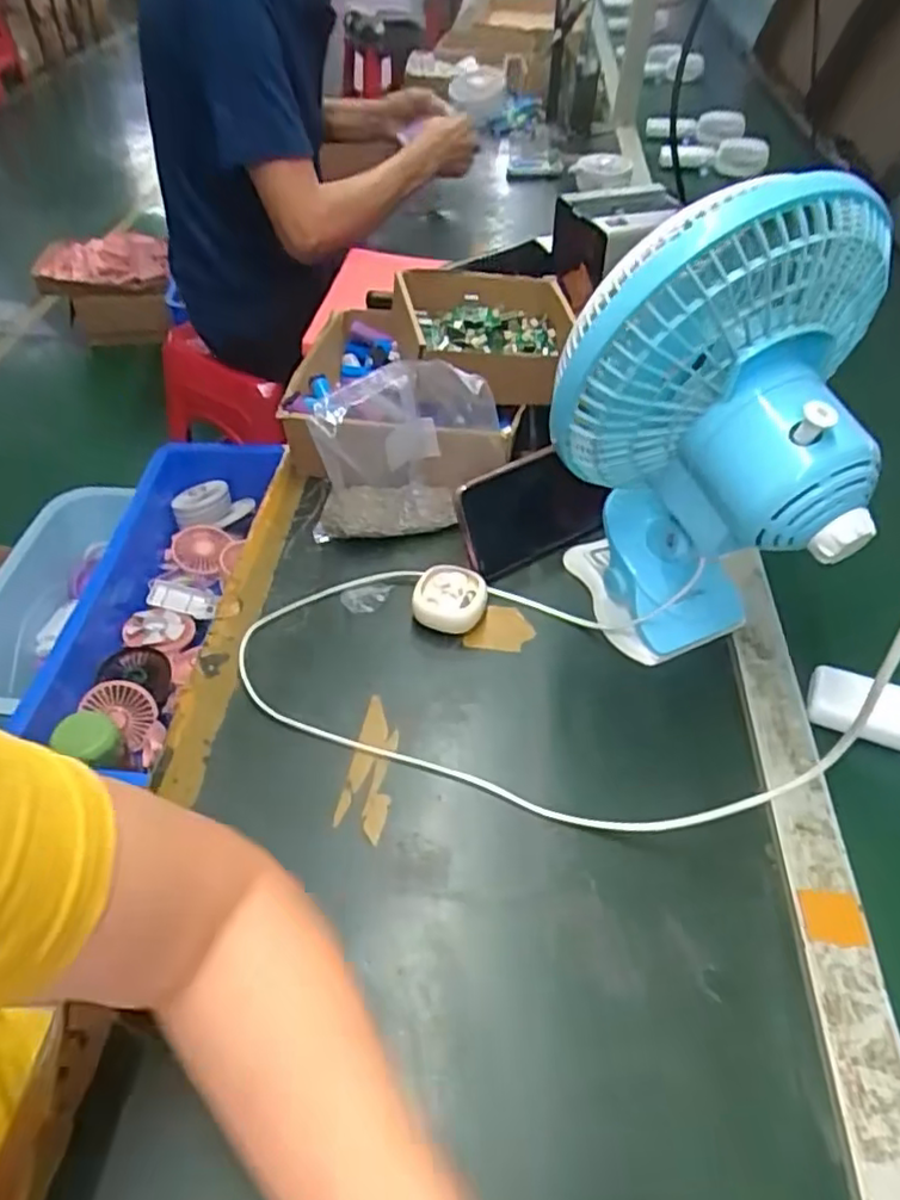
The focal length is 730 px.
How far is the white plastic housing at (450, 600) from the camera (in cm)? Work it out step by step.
Endpoints: (411, 601), (488, 601)
Physical size ≈ 6.1 cm
Size in pixels = 488 − 411 = 77 px
Depth = focal length × physical size / size in pixels = 730 × 6.1 / 77 = 57.8 cm
